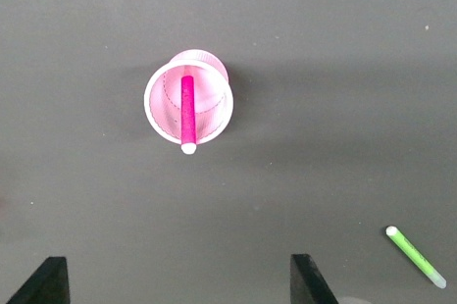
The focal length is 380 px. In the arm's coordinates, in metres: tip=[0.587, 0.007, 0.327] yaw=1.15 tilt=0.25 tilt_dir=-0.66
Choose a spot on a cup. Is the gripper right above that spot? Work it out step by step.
Cup: pixel (212, 103)
Spot straight below the gripper: (212, 99)
Error right in the image ≈ 0.000 m
Error up in the image ≈ -0.005 m
Image right, in the arm's axes = (cos(yaw), sin(yaw)) = (cos(1.15), sin(1.15)) = (0.408, 0.913)
Image up, in the arm's axes = (-sin(yaw), cos(yaw)) = (-0.913, 0.408)
Move = error right · image right + error up · image up = 0.000 · (0.408, 0.913) + (-0.005) · (-0.913, 0.408) = (0.005, -0.002) m
Goal = tip + move = (0.587, 0.007) + (0.005, -0.002) = (0.592, 0.005) m
Distance to move = √(0.005² + (-0.002)²) = 0.005 m
Lined up (within 0.02 m)? 0.005 < 0.02, so yes
